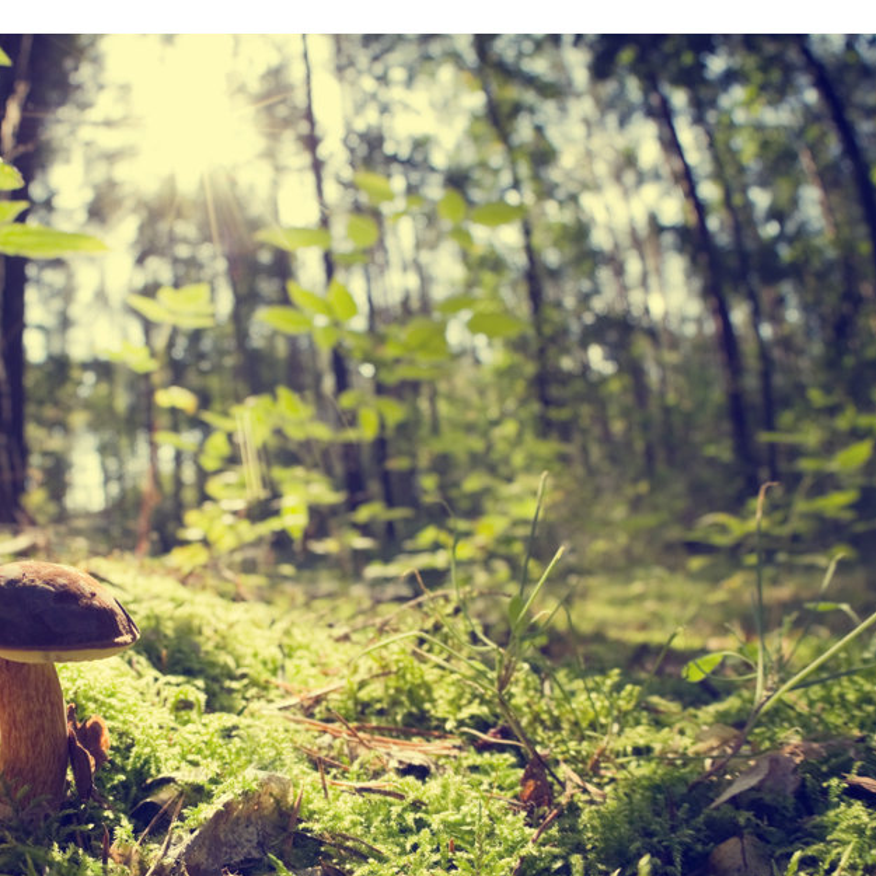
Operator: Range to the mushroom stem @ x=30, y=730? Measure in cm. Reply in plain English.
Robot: Roughly 32.5 cm from the viewpoint.
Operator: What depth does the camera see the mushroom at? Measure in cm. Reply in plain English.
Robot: About 31.6 cm from the camera.
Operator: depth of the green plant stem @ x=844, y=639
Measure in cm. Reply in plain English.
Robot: It's 37.0 cm away.
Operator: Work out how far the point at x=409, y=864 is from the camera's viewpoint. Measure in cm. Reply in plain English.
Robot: It's 33.6 cm away.
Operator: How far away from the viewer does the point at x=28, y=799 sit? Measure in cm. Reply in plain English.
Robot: 32.3 cm, roughly.
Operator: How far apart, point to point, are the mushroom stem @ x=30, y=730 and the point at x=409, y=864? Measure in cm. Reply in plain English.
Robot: Close to 14.6 cm.
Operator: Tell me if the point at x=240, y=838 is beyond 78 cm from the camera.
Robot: No
